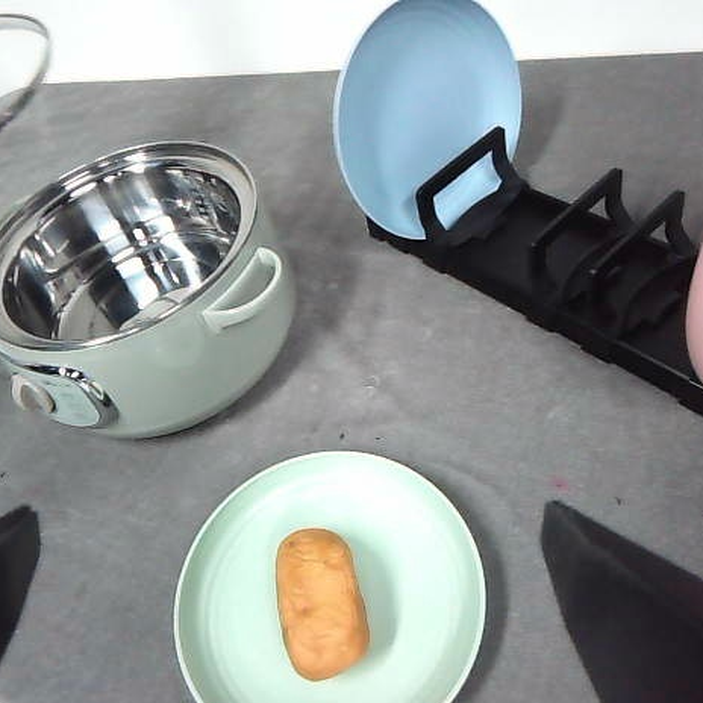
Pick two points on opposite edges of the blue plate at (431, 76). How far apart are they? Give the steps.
Real span ≈ 19.2 cm
Edges: (346, 178), (502, 32)
Span in the image = √((502 − 346)² + (178 − 32)²) = 214 px
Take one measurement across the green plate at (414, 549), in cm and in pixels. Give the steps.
Real span ≈ 20.0 cm
Edges: (178, 589), (484, 589)
Span in the image = 484 − 178 = 306 px
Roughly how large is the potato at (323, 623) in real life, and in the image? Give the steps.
Real span ≈ 8.7 cm
Edges: (307, 529), (333, 675)
Span in the image = √((333 − 307)² + (675 − 529)²) = 148 px
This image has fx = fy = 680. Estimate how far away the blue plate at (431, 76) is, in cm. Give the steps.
Depth = focal length × real span ÷ span in the image = 680 × 19.2 ÷ 214 = 61.0 cm
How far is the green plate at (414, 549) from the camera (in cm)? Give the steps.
Depth = focal length × real span ÷ span in the image = 680 × 20.0 ÷ 306 = 44.4 cm
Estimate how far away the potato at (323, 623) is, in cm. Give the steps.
Depth = focal length × real span ÷ span in the image = 680 × 8.7 ÷ 148 = 40.0 cm
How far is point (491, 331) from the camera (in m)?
0.57
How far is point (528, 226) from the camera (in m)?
0.62
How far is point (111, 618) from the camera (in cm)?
49.0
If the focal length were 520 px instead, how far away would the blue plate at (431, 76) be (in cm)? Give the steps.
Depth = focal length × real span ÷ span in the image = 520 × 19.2 ÷ 214 = 46.7 cm
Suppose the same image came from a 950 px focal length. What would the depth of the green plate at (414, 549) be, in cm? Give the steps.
Depth = focal length × real span ÷ span in the image = 950 × 20.0 ÷ 306 = 62.1 cm
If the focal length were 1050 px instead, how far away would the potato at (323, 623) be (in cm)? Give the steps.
Depth = focal length × real span ÷ span in the image = 1050 × 8.7 ÷ 148 = 61.7 cm
